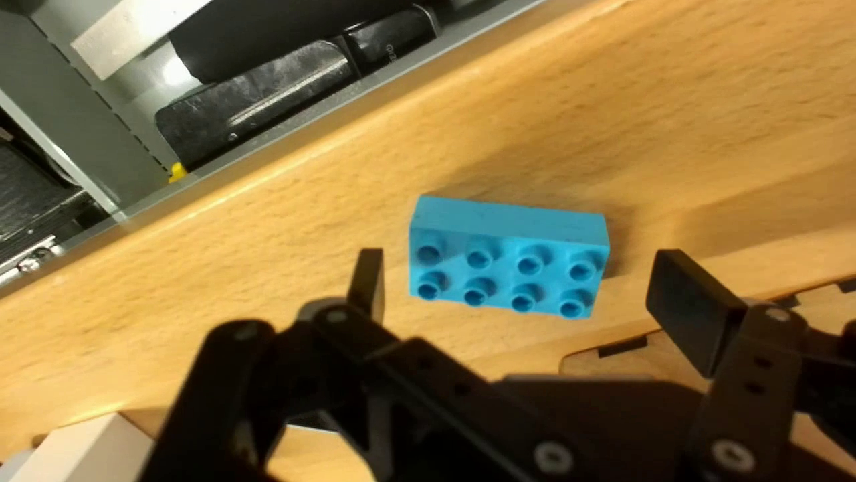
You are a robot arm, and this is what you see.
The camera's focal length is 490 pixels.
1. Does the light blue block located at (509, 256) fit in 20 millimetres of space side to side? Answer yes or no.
No.
